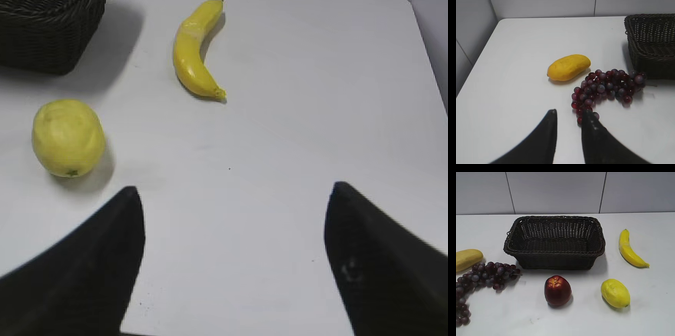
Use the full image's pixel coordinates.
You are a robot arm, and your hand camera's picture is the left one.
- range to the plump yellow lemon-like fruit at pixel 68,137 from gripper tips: 11.1 inches.
